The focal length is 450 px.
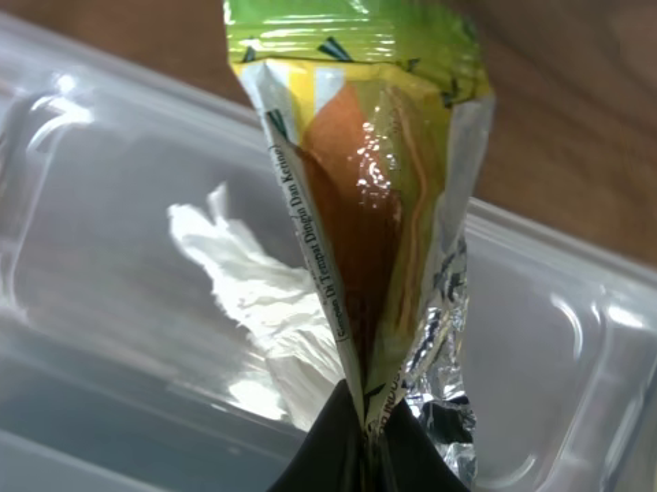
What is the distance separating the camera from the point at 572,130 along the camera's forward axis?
20.7cm

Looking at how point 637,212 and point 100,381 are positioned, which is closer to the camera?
point 637,212

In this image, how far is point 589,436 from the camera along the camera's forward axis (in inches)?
8.20

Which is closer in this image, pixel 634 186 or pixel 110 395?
pixel 634 186

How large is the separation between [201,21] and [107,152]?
0.079 m

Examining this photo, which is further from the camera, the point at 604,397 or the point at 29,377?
the point at 29,377

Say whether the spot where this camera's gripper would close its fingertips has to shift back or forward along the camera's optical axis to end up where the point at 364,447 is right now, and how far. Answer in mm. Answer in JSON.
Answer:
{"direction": "back", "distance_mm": 28}

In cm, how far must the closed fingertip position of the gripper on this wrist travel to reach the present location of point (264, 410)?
14.2

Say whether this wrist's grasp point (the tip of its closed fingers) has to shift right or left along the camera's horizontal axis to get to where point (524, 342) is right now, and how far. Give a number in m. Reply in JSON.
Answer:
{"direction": "right", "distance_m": 0.090}

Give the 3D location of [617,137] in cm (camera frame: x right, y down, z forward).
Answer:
(14.1, -5.3, 20.6)

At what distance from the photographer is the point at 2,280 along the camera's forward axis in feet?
0.757

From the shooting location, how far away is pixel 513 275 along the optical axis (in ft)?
0.691

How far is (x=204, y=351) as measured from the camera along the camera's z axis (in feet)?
0.736

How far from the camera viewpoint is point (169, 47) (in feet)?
0.722

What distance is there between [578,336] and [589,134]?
99mm

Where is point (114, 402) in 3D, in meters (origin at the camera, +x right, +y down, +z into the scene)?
(-0.107, 0.078, 0.229)

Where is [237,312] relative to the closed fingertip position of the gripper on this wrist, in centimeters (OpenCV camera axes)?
(-4.4, -0.6, 9.7)

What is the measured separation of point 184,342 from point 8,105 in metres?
0.143

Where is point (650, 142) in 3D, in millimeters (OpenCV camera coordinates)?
(157, -51, 204)

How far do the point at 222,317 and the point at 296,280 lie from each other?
0.056 metres

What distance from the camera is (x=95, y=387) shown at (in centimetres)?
23.0

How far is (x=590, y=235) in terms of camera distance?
208 mm

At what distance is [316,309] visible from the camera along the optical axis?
0.185 metres

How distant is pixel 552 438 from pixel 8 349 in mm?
274
